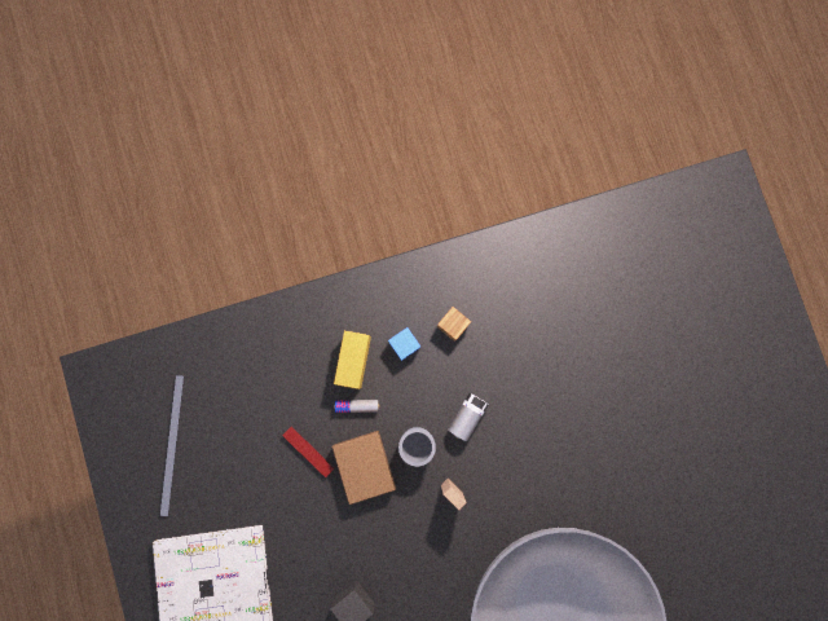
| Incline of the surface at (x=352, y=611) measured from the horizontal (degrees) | 0 deg |
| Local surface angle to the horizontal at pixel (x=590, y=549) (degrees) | 53 deg |
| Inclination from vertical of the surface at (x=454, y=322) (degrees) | 90 deg |
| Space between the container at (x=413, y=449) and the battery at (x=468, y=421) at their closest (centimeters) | 2cm |
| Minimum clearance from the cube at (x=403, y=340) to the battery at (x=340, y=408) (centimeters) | 5cm |
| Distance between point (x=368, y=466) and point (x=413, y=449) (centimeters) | 6cm |
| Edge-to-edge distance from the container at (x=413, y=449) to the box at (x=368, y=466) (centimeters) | 2cm |
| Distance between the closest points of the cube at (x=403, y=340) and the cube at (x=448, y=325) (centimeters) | 3cm |
